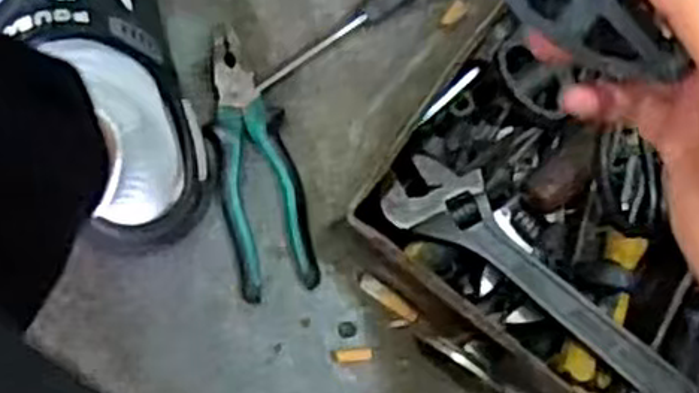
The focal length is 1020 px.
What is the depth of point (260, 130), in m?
0.705
